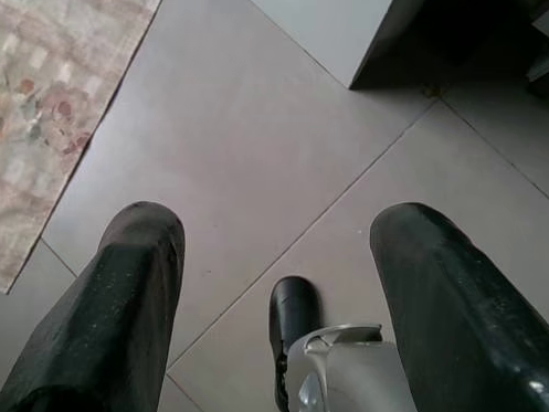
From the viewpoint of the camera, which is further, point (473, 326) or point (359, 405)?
point (359, 405)

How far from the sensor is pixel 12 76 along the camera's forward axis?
67.6 centimetres

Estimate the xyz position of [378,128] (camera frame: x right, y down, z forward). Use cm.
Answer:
(15.1, -11.2, 66.7)

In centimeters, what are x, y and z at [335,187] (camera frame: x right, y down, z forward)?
(8.8, -2.7, 66.4)

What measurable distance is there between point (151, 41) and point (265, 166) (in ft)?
0.848

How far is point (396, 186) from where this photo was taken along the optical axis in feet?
2.175

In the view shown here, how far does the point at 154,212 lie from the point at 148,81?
2.083 feet

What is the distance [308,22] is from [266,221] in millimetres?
278

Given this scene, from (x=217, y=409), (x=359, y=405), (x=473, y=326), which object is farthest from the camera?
(x=217, y=409)

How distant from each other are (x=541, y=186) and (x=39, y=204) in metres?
0.741

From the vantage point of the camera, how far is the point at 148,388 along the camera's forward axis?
0.225 feet

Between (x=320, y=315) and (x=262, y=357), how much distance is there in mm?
105

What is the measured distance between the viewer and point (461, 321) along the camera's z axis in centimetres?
6.7

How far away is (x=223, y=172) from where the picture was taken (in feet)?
2.189

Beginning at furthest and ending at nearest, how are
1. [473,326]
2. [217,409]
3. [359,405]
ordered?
[217,409]
[359,405]
[473,326]

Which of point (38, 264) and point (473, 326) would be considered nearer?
point (473, 326)

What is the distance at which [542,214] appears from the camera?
66.1 cm

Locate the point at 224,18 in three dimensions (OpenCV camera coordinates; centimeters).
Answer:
(-7.5, -28.3, 67.6)

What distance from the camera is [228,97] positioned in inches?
26.43

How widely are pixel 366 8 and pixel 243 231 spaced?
13.48 inches

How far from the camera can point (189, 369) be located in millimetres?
657

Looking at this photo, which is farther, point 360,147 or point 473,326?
point 360,147

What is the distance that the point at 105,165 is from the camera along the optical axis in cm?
66.9
